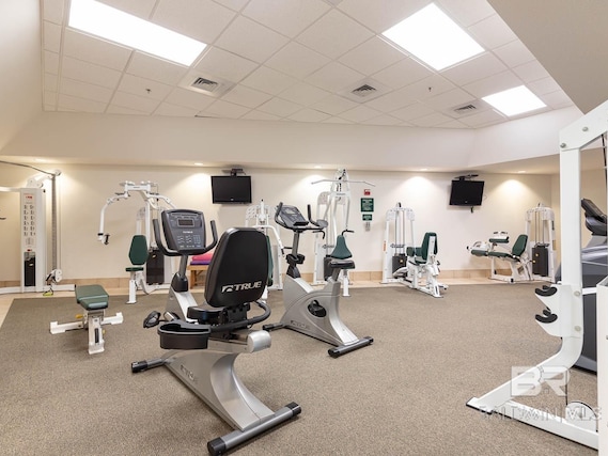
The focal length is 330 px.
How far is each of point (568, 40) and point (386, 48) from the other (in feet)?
5.57

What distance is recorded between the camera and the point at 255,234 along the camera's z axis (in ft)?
6.44

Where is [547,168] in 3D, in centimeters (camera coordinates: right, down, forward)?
(545, -134, 730)

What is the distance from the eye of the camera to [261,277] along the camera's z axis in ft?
6.61

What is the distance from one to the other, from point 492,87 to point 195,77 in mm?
4155

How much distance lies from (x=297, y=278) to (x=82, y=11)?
336 cm

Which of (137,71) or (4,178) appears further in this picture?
(4,178)

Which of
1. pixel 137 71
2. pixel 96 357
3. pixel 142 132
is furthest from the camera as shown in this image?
pixel 142 132

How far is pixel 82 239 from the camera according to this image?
634 cm

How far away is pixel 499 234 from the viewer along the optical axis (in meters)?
7.51

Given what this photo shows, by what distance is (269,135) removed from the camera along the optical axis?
6.21 meters

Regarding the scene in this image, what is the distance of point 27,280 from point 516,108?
896 centimetres

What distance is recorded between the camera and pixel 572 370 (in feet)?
9.03

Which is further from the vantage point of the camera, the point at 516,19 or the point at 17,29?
the point at 17,29

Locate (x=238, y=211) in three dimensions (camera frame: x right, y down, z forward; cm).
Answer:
(-139, -34, 699)

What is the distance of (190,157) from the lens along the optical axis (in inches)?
240

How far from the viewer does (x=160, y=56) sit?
12.6 ft

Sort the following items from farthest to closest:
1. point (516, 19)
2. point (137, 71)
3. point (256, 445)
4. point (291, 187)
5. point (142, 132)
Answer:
1. point (291, 187)
2. point (142, 132)
3. point (137, 71)
4. point (516, 19)
5. point (256, 445)

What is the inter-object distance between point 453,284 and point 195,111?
6.09m

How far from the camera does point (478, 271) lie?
8058 millimetres

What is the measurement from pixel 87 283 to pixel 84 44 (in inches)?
176

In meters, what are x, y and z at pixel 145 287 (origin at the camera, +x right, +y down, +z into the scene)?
(-2.63, 0.99, 5.44)
